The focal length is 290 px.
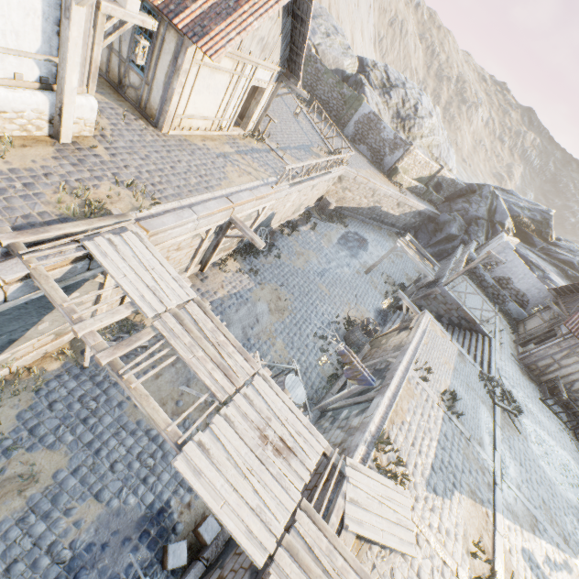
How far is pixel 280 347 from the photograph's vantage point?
11774 millimetres

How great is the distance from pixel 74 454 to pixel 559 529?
14224mm

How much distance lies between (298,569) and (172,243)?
292 inches

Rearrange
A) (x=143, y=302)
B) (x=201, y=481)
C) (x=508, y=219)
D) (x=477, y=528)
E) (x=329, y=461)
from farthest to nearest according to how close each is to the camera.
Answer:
(x=508, y=219), (x=477, y=528), (x=329, y=461), (x=143, y=302), (x=201, y=481)

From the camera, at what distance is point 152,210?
7563 mm

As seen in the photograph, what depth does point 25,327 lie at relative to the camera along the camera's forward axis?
19.8 feet

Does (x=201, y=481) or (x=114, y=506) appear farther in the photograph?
(x=114, y=506)

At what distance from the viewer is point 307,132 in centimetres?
2071

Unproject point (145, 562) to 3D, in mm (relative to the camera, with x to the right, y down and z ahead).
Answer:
(-3010, 5711, 6104)

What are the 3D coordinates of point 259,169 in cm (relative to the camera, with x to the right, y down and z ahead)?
(-129, -523, 1276)

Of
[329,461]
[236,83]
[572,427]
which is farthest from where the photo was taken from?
[572,427]

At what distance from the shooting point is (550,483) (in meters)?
10.7

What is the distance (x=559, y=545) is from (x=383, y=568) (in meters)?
7.67

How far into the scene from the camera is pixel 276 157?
14.7 m

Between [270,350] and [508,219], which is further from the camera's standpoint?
[508,219]

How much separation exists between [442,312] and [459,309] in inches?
38.9

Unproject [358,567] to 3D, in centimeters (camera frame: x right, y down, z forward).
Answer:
(117, 471, 494)

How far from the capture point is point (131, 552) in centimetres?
608

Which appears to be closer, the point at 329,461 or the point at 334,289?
the point at 329,461

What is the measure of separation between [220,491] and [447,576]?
216 inches

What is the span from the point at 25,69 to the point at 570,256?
4192 cm

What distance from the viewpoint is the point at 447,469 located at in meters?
8.05

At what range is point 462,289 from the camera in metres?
19.0
